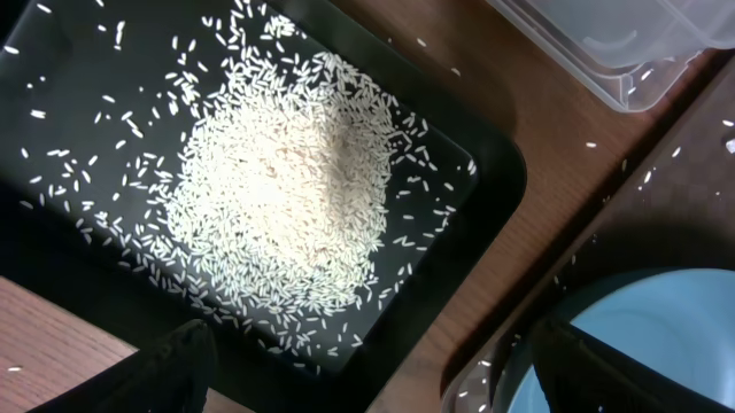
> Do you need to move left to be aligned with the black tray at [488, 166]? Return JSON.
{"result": false}
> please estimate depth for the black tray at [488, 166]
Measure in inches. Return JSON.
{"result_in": 8.5}
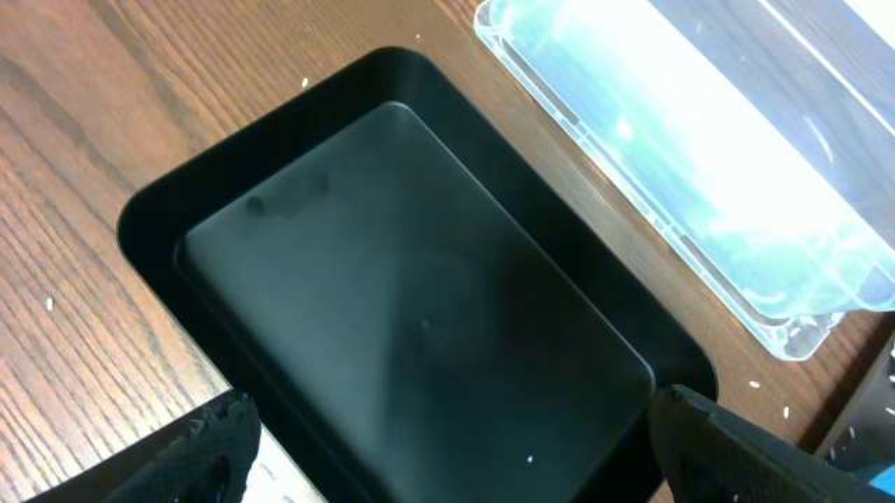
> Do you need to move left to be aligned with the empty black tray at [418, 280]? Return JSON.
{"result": true}
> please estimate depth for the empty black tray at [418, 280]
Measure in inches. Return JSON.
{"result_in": 10.3}
